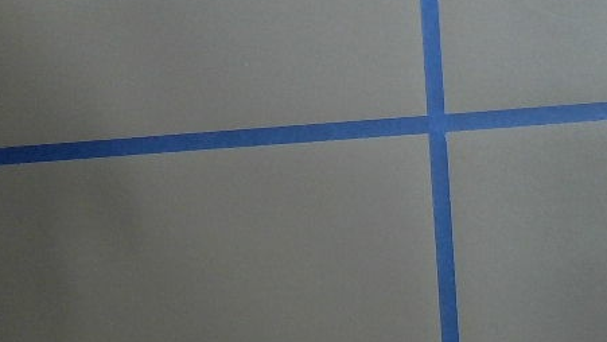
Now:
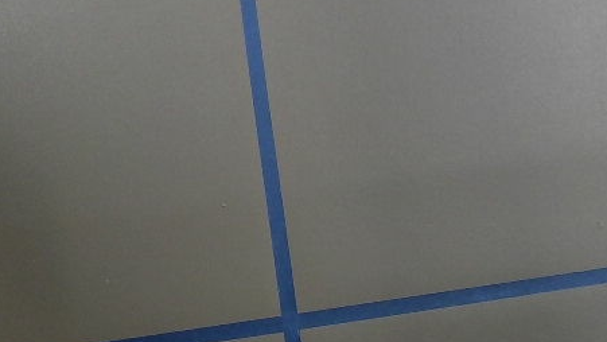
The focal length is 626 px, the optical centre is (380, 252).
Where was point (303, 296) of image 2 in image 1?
[452, 98]
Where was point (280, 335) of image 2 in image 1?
[425, 136]
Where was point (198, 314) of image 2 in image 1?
[339, 106]
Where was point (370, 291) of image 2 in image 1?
[527, 95]
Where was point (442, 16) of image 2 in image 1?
out of view
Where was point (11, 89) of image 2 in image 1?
out of view
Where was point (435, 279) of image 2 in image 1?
[602, 86]
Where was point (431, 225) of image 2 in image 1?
[604, 23]
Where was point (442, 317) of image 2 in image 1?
[604, 129]
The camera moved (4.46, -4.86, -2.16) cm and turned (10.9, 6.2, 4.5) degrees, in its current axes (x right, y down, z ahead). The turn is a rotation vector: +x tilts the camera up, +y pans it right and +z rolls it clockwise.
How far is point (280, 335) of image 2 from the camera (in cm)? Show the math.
In image 1: (425, 136)
Lens distortion: small
With the camera's turn undone = (425, 136) rotated by (-10.9, -6.2, -4.5) degrees = (352, 256)
Parallax in y = 256 - 335 = -79 px
Pixels from centre = 256 - 252 = 4 px
Depth = (focal length * move down - pixels from centre * move ahead) / parallax = (626 * (-4.86) - 4 * (-2.16)) / (-79) = (-3042.36 - (-8.64)) / (-79) = -3033.72 / (-79) = 38.4 cm
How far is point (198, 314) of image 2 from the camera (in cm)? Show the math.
In image 1: (339, 106)
Lens distortion: small
With the camera's turn undone = (339, 106) rotated by (-10.9, -6.2, -4.5) degrees = (265, 233)
Parallax in y = 233 - 314 = -81 px
Pixels from centre = 233 - 252 = -19 px
Depth = (focal length * move down - pixels from centre * move ahead) / parallax = (626 * (-4.86) - (-19) * (-2.16)) / (-81) = (-3042.36 - 41.04) / (-81) = -3083.4 / (-81) = 38.1 cm
